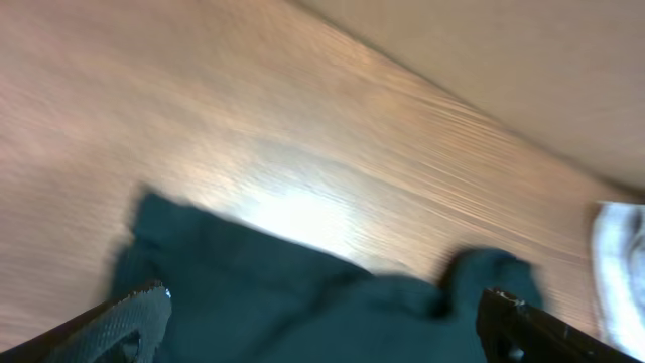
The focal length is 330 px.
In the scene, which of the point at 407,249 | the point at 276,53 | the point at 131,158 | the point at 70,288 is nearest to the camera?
the point at 70,288

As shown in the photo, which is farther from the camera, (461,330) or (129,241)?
(461,330)

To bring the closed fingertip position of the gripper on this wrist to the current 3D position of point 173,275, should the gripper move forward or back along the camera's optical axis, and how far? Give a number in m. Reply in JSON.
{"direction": "forward", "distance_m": 0.188}

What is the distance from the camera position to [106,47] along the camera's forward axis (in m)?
0.29

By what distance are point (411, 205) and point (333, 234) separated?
11.5cm

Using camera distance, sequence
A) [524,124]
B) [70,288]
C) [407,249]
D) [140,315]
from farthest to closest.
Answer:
[524,124]
[407,249]
[70,288]
[140,315]

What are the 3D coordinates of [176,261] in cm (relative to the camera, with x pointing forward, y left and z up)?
(28.6, 12.9, -6.9)

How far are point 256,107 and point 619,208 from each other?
602 mm

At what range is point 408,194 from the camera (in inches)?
16.06

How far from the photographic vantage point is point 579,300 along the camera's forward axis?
50.9 cm

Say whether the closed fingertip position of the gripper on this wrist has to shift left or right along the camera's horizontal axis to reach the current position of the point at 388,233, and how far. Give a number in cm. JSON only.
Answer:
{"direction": "right", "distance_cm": 7.7}

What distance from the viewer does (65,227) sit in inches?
10.21

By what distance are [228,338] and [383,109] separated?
1.010 feet

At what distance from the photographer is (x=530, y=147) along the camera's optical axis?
0.53m

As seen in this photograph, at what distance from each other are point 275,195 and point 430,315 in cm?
23.4

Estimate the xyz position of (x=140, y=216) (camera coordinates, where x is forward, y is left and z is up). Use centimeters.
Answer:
(28.2, 15.9, -2.9)

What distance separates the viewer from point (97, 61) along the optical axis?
29.0cm

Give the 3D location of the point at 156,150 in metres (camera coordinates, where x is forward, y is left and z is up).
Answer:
(0.298, 0.153, 0.029)

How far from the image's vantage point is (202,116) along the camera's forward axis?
1.050 ft

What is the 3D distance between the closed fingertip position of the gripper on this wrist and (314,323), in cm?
25.8

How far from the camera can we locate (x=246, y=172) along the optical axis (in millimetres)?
328

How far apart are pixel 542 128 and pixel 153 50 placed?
1.712ft

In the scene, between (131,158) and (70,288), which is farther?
(131,158)

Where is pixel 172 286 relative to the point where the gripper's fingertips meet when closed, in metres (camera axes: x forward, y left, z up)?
(0.187, 0.130, -0.057)

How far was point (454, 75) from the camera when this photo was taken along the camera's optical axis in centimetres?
42.6

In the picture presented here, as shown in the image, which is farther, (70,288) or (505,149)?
(505,149)

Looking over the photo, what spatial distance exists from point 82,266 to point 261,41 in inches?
10.82
